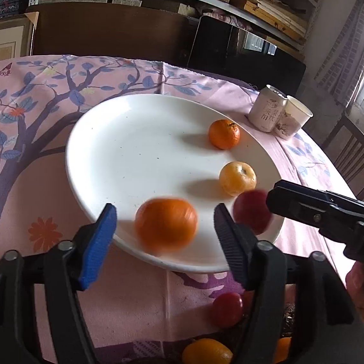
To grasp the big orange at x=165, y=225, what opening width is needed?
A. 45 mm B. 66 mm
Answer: A. 45 mm
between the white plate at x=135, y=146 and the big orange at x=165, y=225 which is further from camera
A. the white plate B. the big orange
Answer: A. the white plate
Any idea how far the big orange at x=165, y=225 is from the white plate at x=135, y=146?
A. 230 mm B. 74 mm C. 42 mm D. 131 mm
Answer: D. 131 mm
